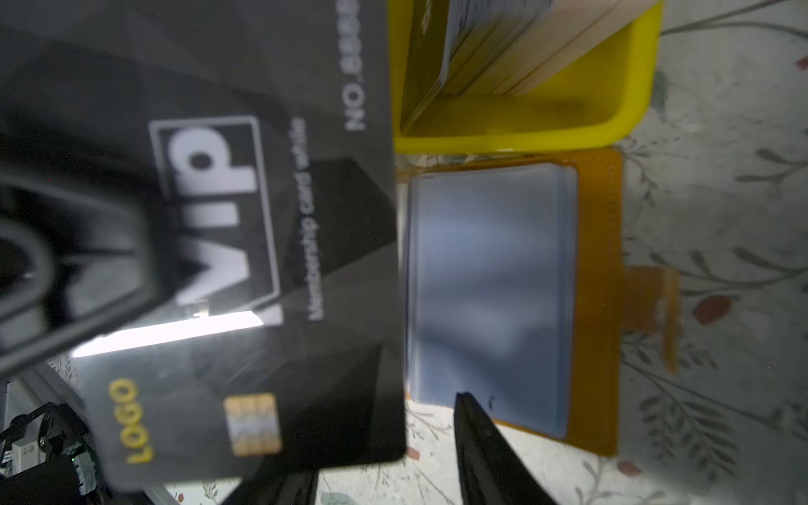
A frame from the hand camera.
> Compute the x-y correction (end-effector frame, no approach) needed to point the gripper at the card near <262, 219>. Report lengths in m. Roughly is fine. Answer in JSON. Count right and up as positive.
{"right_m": -0.02, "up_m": 0.07}
